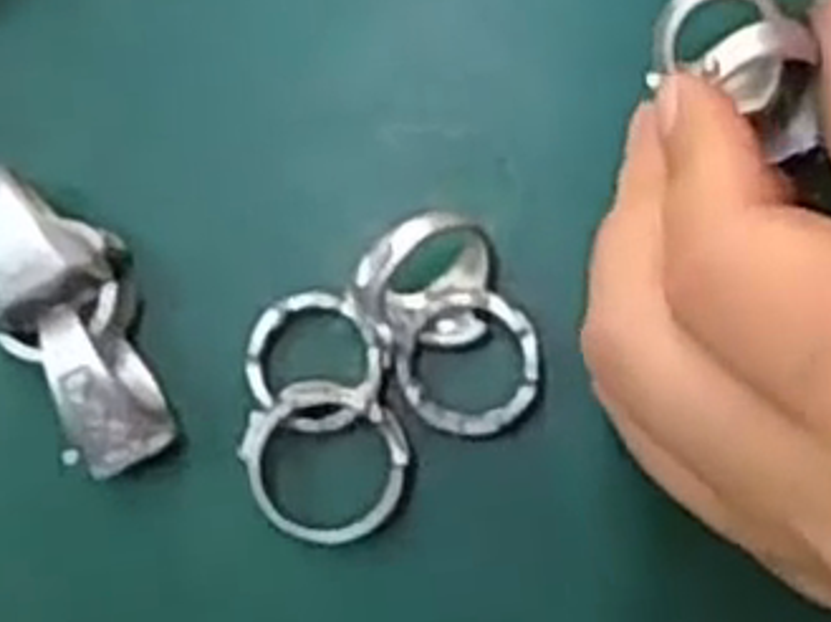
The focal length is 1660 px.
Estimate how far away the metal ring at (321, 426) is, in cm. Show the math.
Edge pixels: (240, 463), (412, 463)
Real size ≈ 2.8 cm
Apparent size = 412 − 240 = 172 px
Distance from the camera = focal length × real size ÷ apparent size = 1660 × 2.8 ÷ 172 = 27.0 cm
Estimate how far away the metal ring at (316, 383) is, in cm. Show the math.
Edge pixels: (318, 290), (318, 432)
Real size ≈ 2.4 cm
Apparent size = 432 − 290 = 142 px
Distance from the camera = focal length × real size ÷ apparent size = 1660 × 2.4 ÷ 142 = 28.1 cm
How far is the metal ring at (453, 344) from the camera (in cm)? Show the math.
Edge pixels: (392, 366), (545, 366)
Real size ≈ 2.6 cm
Apparent size = 545 − 392 = 153 px
Distance from the camera = focal length × real size ÷ apparent size = 1660 × 2.6 ÷ 153 = 28.2 cm
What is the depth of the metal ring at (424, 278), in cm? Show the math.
Edge pixels: (356, 294), (490, 240)
Real size ≈ 2.4 cm
Apparent size = √((490 − 356)² + (294 − 240)²) = 144 px
Distance from the camera = focal length × real size ÷ apparent size = 1660 × 2.4 ÷ 144 = 27.7 cm
